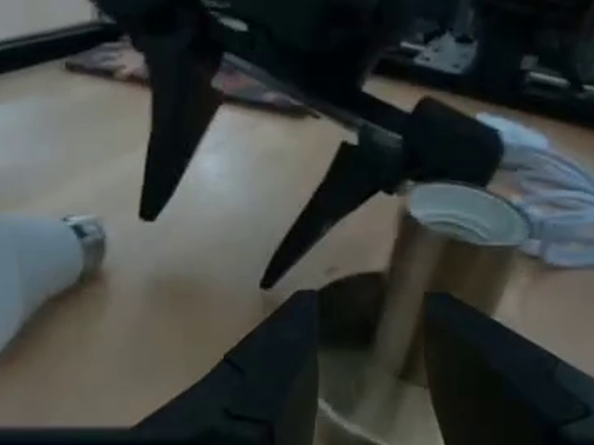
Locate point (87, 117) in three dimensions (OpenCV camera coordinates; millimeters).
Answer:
(-147, -74, 387)

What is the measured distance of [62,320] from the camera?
0.22 metres

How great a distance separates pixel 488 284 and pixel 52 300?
0.17 metres

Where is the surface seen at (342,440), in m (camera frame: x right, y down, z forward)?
(0.015, 0.072, 0.178)

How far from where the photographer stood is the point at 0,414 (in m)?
0.18

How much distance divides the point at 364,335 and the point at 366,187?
0.06 meters

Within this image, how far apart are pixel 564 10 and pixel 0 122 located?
0.46 m

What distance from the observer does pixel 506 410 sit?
0.224 feet

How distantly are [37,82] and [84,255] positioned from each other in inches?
10.32

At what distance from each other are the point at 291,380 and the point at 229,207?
241mm

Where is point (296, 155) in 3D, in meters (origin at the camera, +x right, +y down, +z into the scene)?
(0.000, -0.046, 0.377)

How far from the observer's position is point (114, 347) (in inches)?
8.23

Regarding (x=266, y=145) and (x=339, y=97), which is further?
(x=266, y=145)

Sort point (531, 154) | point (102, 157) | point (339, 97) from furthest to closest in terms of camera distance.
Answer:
point (531, 154)
point (102, 157)
point (339, 97)

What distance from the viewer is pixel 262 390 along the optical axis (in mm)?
67

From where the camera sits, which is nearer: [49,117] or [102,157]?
[102,157]

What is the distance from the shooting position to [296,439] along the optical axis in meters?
0.08

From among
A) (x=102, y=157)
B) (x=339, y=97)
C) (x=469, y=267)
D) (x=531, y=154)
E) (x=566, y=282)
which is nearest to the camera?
(x=469, y=267)

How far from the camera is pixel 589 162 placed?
0.45 m

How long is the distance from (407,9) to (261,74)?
0.07 m

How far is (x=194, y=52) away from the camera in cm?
23.3

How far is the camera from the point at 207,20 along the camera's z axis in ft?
0.77

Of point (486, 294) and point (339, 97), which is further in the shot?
point (339, 97)
